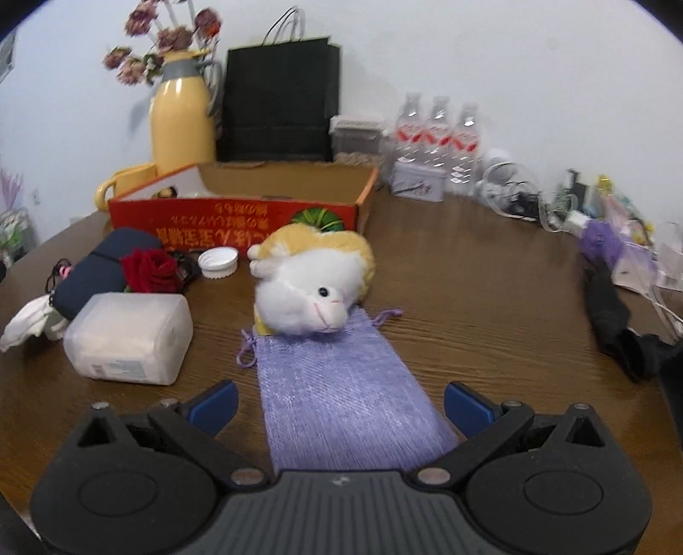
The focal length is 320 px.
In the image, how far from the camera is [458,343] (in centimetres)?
24.0

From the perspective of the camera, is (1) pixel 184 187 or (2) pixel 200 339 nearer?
(2) pixel 200 339

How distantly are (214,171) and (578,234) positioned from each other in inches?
29.11

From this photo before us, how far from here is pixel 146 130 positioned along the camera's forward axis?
737 mm

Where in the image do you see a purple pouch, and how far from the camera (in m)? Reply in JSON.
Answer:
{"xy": [345, 384], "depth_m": 0.188}

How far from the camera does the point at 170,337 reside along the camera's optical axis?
0.182 meters

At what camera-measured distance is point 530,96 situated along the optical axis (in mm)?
507

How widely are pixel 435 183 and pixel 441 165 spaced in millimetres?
89

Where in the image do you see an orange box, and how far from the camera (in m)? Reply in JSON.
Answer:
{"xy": [238, 214], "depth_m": 0.298}

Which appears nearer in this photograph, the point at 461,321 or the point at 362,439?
the point at 362,439

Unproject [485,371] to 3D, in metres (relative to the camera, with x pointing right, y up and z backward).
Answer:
(0.106, -0.047, -0.215)

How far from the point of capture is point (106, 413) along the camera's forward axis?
0.228 ft

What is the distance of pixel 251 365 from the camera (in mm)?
206

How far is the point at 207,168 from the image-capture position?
496 millimetres

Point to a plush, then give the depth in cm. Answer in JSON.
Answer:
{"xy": [311, 282], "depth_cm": 19.2}

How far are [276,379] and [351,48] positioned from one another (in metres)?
0.728

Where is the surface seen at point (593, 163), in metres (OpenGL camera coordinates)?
(0.623, 0.358, -0.538)

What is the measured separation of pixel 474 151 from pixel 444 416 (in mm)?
611

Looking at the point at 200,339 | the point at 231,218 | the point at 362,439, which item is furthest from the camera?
the point at 231,218

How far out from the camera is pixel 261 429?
6.62 inches
